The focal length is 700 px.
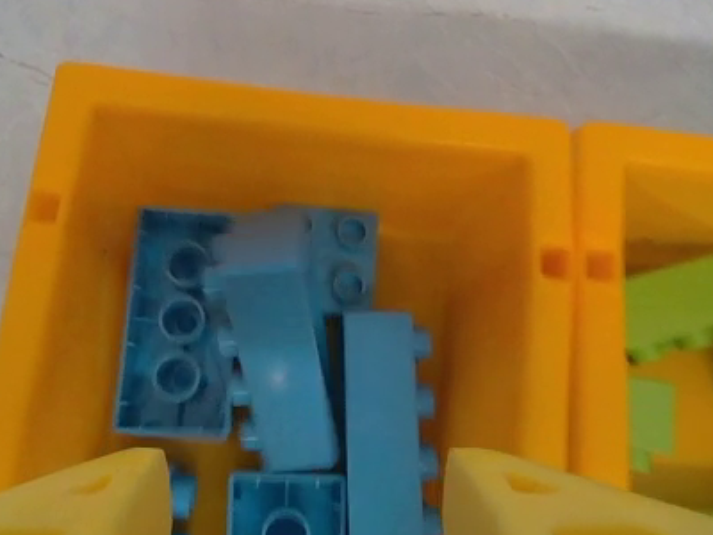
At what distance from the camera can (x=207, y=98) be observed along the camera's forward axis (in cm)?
15.5

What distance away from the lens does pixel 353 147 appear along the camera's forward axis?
16.3cm

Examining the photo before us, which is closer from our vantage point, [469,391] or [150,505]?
[150,505]

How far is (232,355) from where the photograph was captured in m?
0.18

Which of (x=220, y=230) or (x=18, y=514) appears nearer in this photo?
(x=18, y=514)

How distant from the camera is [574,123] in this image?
9.91 inches

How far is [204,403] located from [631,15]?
0.21m

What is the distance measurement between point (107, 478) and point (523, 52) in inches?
8.75

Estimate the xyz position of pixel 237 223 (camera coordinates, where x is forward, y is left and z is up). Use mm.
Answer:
(188, 32, 12)

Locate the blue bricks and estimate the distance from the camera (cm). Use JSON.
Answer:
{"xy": [179, 323], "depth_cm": 19.7}

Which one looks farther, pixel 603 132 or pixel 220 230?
pixel 220 230

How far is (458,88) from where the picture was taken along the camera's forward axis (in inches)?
9.81

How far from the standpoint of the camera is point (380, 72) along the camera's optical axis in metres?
0.25

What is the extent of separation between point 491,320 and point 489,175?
1.42 inches

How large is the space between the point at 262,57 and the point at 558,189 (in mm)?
127

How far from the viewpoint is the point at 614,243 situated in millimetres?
158

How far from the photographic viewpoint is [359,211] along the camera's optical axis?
0.20 meters

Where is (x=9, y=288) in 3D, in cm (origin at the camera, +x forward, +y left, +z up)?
(14.1, 7.2, -0.4)
